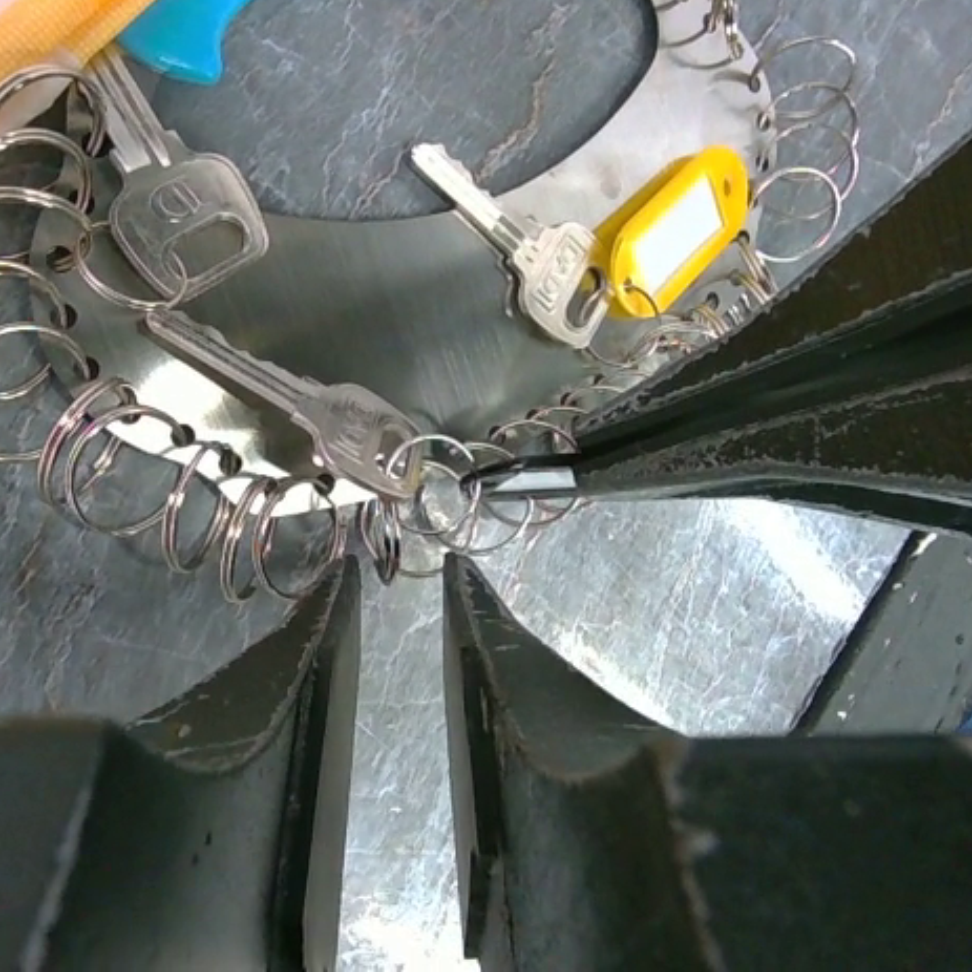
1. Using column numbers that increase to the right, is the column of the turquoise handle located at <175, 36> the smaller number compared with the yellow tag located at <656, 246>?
yes
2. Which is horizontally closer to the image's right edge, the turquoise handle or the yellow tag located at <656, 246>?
the yellow tag
